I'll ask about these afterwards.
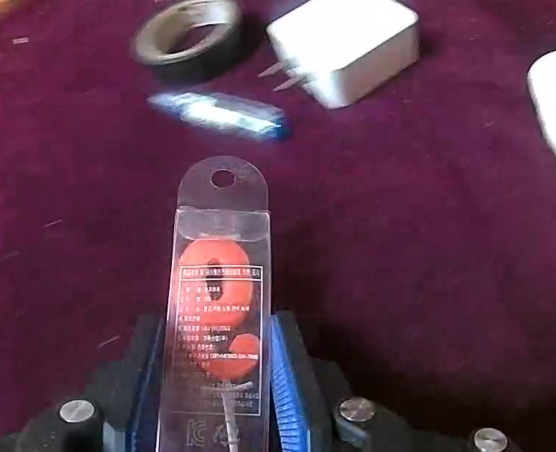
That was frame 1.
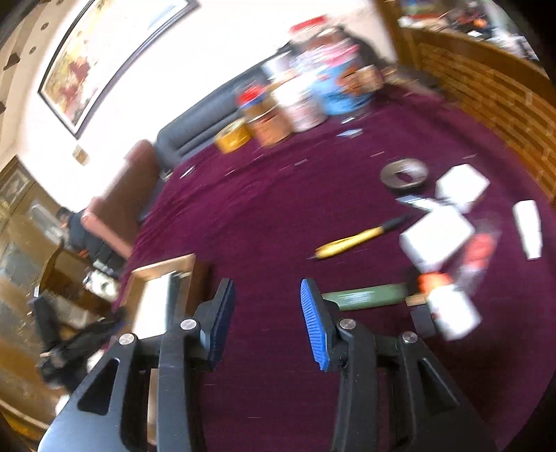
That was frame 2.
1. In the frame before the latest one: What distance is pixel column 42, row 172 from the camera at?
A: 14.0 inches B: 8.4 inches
B
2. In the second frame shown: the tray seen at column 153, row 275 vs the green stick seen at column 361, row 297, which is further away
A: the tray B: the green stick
A
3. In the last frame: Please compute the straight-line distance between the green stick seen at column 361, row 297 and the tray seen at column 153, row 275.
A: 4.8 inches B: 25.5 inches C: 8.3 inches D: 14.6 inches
D
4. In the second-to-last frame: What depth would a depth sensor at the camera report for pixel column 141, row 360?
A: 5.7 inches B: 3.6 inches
B
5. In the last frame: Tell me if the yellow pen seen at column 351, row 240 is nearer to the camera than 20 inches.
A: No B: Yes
B
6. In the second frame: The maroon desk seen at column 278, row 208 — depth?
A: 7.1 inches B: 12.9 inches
B
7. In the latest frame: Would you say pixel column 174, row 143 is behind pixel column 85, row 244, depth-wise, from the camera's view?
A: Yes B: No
A
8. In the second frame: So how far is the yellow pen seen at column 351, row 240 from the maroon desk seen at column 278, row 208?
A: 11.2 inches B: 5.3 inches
B
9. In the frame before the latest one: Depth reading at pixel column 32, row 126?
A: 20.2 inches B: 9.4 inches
B
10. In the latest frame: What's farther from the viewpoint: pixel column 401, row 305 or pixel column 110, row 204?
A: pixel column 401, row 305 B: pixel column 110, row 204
B
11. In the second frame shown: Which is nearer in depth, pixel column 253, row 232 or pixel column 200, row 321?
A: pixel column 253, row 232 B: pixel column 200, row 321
B
